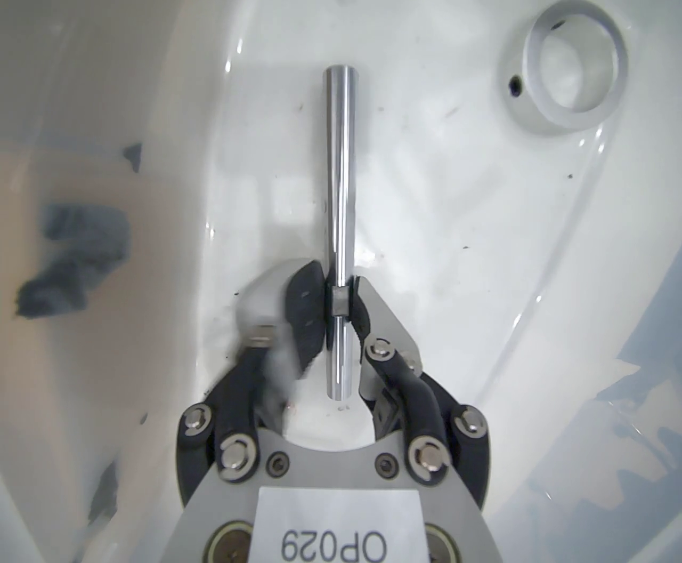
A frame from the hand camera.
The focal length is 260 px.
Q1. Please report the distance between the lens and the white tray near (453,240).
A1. Roughly 4.6 in from the viewpoint.

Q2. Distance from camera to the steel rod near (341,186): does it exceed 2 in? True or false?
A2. True

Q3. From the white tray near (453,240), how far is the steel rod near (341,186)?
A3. It's about 2.2 in.

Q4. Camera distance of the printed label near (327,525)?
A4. Maybe 1.9 in.

